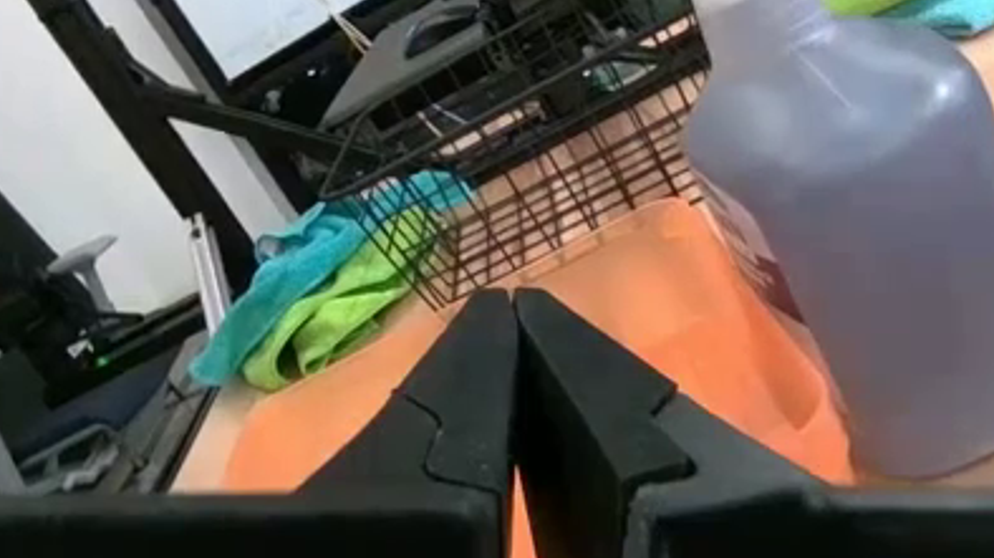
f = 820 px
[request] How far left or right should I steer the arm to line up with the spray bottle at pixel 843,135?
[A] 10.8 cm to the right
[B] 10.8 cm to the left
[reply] [A] 10.8 cm to the right
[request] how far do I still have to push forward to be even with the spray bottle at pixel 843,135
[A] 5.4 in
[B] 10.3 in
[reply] [A] 5.4 in
